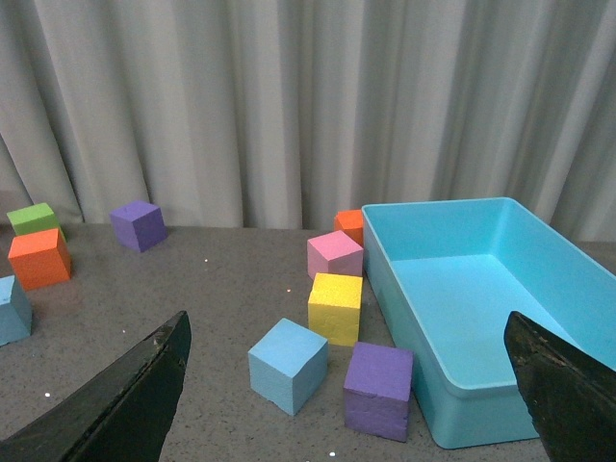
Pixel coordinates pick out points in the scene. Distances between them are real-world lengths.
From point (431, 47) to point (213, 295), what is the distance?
0.491 m

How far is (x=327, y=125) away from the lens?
26.01 inches

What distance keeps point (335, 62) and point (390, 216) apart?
0.260 meters

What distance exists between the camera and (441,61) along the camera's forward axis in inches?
22.43

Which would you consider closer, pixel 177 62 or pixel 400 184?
pixel 177 62

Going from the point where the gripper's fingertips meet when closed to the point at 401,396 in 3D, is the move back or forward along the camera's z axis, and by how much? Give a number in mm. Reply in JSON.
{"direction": "forward", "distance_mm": 226}

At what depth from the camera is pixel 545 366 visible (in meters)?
0.082

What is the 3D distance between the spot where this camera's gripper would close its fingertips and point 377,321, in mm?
414

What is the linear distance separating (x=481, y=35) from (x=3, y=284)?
29.60 inches

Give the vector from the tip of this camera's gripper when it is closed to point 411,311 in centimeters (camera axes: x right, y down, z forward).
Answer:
(9.1, 5.0, 26.6)

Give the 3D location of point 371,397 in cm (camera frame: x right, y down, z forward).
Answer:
(5.5, 14.2, 33.5)

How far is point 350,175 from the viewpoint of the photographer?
674 millimetres

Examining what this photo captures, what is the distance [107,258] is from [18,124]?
259 millimetres

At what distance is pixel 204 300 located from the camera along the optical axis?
536 mm

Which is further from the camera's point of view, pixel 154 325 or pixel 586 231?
pixel 586 231

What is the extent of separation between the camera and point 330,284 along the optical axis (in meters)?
0.460

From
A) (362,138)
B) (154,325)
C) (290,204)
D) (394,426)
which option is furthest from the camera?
(290,204)

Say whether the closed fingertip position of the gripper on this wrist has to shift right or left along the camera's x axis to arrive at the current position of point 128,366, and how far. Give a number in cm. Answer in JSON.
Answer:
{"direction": "left", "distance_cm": 4.5}

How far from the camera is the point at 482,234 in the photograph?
0.613m

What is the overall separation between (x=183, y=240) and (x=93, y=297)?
0.591ft

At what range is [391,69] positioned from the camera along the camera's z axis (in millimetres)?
622

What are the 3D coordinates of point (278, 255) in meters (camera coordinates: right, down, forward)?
(-0.049, 0.033, 0.636)

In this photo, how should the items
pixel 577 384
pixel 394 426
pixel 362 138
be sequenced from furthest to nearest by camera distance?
pixel 362 138 > pixel 394 426 > pixel 577 384

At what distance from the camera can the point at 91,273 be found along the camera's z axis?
0.593 metres

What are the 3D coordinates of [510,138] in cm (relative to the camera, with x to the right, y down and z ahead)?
(32.9, -15.9, 61.9)

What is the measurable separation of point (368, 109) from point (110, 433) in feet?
2.050
